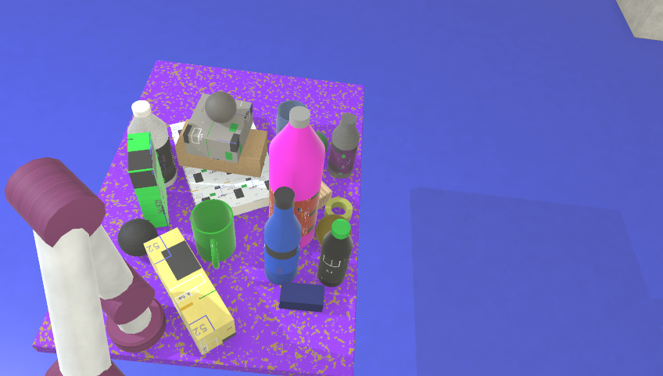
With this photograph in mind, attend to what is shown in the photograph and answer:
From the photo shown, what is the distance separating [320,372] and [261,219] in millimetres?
311

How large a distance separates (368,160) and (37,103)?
140.6 centimetres

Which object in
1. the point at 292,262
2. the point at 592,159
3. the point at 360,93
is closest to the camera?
the point at 292,262

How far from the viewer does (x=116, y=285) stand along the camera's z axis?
66.0 cm

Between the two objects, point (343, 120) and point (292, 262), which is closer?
point (292, 262)

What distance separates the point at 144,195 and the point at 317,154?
320mm

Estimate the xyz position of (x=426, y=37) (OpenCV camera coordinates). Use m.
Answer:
(0.503, -0.797, 2.658)

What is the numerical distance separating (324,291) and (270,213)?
16.4cm

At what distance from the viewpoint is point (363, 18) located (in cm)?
270.4

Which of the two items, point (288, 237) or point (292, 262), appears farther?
point (292, 262)

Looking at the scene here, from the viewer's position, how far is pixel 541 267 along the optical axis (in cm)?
186.1

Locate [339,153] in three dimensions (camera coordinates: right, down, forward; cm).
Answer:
(1.6, -6.9, 99.5)

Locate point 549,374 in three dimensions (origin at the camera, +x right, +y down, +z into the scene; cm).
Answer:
(70.2, 59.9, 161.9)

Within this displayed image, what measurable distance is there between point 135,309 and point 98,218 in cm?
22.4

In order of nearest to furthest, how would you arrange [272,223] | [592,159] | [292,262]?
[272,223], [292,262], [592,159]

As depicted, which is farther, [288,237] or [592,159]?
[592,159]

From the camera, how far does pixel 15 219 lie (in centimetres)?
176.2

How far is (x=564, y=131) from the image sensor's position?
7.610 feet

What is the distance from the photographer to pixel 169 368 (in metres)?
1.511

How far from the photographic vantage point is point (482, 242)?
190.2 cm

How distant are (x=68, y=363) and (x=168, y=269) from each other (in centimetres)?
29.2

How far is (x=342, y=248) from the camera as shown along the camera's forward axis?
809mm

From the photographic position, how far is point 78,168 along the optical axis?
75.61 inches
